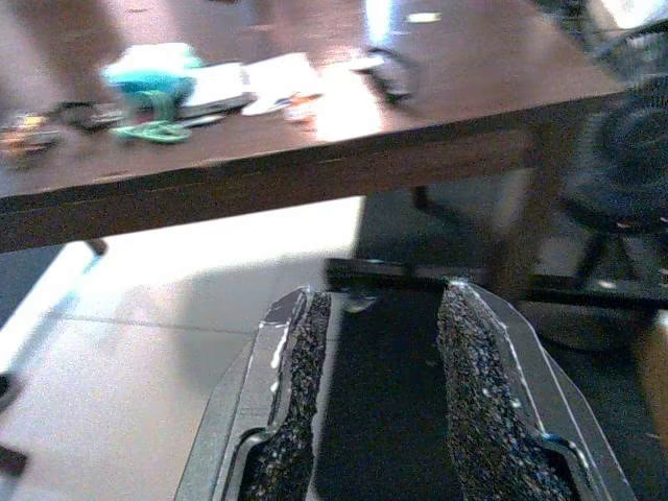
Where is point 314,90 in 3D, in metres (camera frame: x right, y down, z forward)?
(-0.019, -0.142, 0.379)

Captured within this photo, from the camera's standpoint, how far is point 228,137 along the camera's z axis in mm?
346

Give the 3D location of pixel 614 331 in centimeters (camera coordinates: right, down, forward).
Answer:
(58.3, 17.2, 87.8)

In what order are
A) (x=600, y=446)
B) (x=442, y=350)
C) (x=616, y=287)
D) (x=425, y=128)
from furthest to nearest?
(x=616, y=287) > (x=425, y=128) > (x=442, y=350) > (x=600, y=446)

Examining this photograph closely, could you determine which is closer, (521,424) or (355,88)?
(521,424)

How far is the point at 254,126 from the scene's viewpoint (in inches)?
13.86

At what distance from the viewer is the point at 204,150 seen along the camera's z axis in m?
0.336

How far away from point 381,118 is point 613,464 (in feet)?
1.019

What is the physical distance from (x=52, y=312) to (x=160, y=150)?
1.158 m

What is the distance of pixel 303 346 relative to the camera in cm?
8.7

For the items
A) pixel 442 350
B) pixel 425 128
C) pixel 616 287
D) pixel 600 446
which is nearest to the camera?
pixel 600 446

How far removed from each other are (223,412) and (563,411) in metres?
0.054

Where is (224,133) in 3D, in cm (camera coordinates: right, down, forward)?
(-9.2, -9.6, 35.0)

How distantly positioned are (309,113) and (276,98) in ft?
0.135

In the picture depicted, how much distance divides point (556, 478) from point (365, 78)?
0.372m

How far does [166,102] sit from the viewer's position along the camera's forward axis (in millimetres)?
364

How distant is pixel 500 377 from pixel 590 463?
0.018 metres

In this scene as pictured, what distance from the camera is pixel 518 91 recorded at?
0.350 metres

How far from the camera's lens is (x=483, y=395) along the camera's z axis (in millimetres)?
74

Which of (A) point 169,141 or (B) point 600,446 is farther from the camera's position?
(A) point 169,141

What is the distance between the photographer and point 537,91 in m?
0.348

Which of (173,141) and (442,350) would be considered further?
(173,141)

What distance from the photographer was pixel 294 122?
351mm
